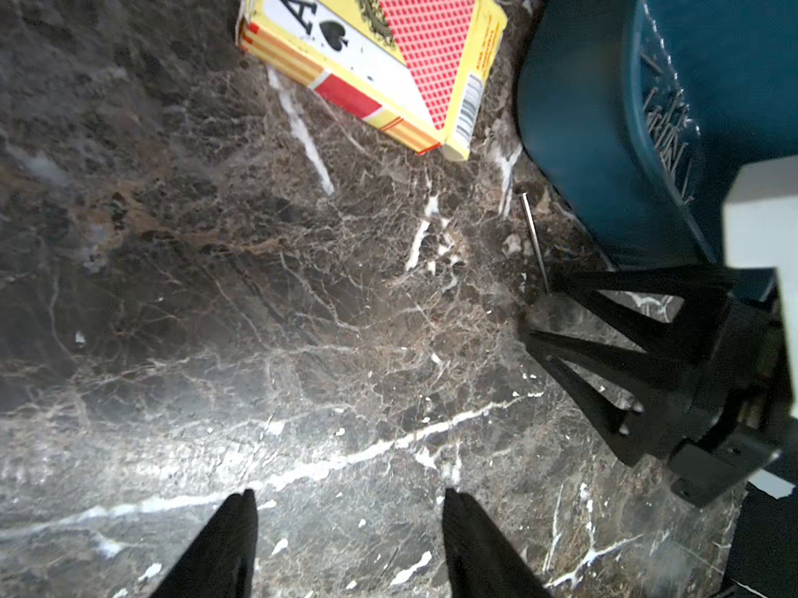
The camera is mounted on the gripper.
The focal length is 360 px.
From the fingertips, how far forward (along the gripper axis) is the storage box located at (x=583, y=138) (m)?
The storage box located at (x=583, y=138): 0.133 metres.
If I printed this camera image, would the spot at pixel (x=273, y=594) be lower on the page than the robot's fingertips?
Yes.
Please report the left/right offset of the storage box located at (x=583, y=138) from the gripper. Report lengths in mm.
From here, 116 millimetres right.
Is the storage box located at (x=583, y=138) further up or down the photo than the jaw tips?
In the photo, the storage box located at (x=583, y=138) appears further up.
